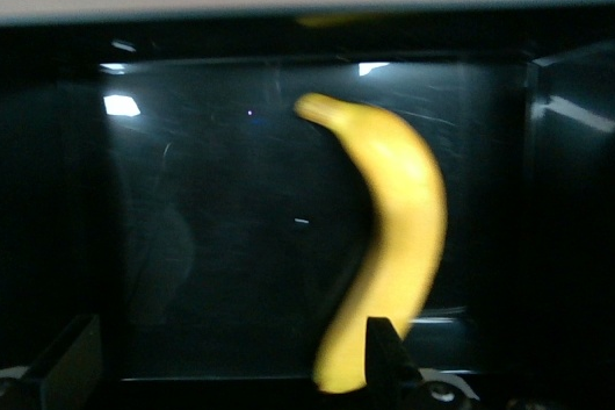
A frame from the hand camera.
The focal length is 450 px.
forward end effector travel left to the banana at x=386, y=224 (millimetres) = 97
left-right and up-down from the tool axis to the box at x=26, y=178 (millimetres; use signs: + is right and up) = (-119, 51)
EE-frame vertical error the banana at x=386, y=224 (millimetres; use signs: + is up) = 23
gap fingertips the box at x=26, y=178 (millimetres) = 155
